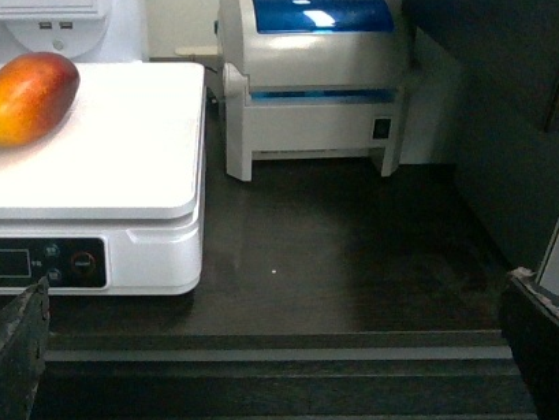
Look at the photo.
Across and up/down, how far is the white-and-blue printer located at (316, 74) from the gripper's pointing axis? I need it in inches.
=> right 3 in, then down 4 in
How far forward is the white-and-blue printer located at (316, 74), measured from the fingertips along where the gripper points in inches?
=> 16 in
